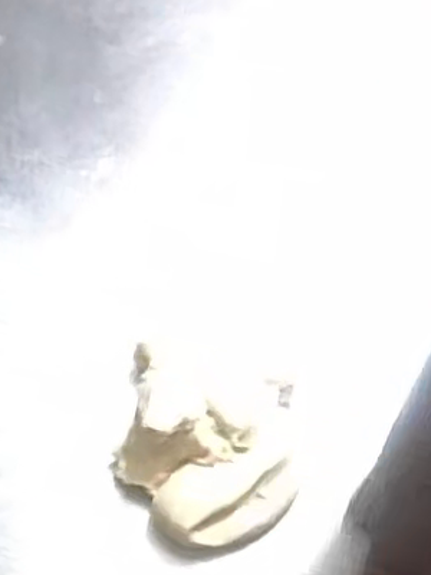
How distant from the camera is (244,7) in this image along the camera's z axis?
714 millimetres

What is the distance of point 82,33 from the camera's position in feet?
2.270

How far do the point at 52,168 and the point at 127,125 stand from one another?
0.217 ft

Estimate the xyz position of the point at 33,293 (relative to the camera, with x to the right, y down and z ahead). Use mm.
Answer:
(-122, 4, 590)

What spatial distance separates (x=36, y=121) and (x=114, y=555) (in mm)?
318

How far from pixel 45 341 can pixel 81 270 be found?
0.058 m

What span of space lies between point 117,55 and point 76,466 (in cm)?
32.1

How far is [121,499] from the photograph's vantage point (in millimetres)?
519

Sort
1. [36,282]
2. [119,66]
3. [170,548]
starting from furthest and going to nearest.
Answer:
1. [119,66]
2. [36,282]
3. [170,548]

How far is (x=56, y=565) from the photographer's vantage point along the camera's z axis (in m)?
0.503

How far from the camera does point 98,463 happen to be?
1.739 ft

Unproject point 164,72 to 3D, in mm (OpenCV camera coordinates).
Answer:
(-39, -158, 680)

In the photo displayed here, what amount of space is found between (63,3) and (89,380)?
31.1 cm

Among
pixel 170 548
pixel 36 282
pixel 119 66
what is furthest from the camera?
pixel 119 66

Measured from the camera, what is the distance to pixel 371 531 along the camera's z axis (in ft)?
1.147

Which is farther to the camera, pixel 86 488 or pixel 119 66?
pixel 119 66

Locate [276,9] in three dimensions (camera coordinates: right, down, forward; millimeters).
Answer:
(45, -212, 718)

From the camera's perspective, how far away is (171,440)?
483mm

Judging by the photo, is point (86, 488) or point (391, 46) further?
point (391, 46)

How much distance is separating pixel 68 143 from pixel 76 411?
0.671ft

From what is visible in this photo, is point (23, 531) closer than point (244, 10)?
Yes

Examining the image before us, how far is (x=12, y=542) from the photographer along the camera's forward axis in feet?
1.664

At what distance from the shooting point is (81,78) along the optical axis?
26.37 inches
